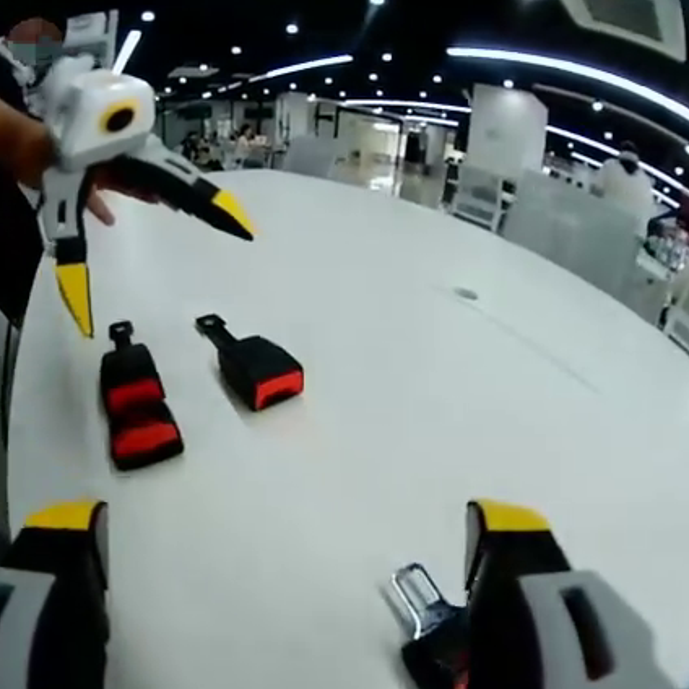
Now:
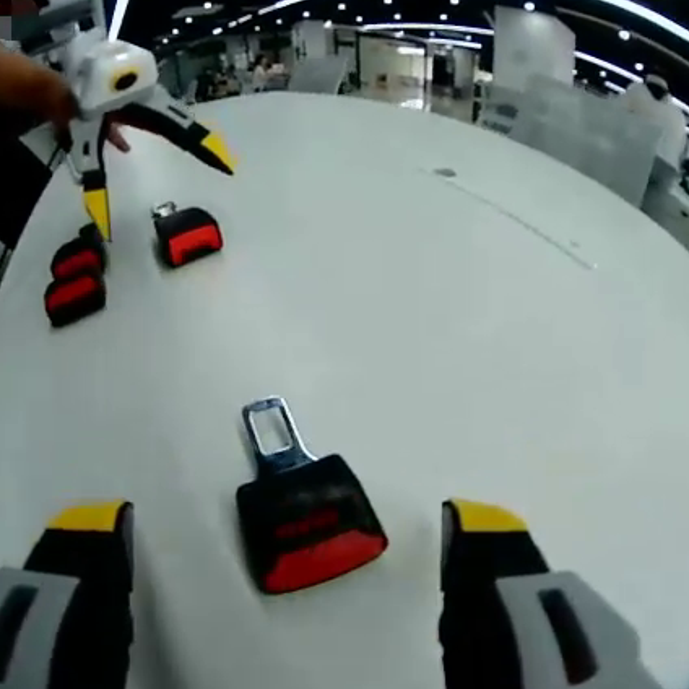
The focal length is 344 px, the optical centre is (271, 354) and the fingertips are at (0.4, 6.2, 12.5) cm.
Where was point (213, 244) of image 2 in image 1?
[293, 390]
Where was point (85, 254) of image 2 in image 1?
[146, 384]
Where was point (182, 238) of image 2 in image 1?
[270, 383]
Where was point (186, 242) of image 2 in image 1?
[271, 388]
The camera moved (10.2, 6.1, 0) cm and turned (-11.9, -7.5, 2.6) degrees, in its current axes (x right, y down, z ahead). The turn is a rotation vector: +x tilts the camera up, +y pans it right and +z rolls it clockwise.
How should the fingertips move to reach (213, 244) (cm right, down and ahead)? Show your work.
Same point in image 1: (293, 390)
Lens distortion: small
Corrected for the turn = (293, 390) rotated by (11.9, 7.5, -2.6) degrees = (339, 316)
Shift in x = 339 - 213 = 126 px
Pixels from centre = 339 - 271 = 68 px
Depth = (focal length · move right - pixels from centre · move ahead) / shift = (344 · 10.2 - 68 · 0) / 126 = (3508.8 - 0) / 126 = 3508.8 / 126 = 27.8 cm
Right of the camera ≈ -4.9 cm
Down from the camera ≈ -9.4 cm
Offset = (right, down, depth) - fingertips = (-4.9, -9.4, 27.8) - (0.4, 6.2, 12.5) = (-5.3, -15.6, 15.3) cm
Between the fingers? no
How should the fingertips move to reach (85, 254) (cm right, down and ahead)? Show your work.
Same point in image 1: (146, 384)
Lens distortion: too large to triangulate
Depth by eye ≈ 26.3 cm
Right of the camera ≈ -16.5 cm
Down from the camera ≈ -8.9 cm
Offset = (right, down, depth) - fingertips = (-16.5, -8.9, 26.3) - (0.4, 6.2, 12.5) = (-16.9, -15.1, 13.8) cm
Between the fingers? no
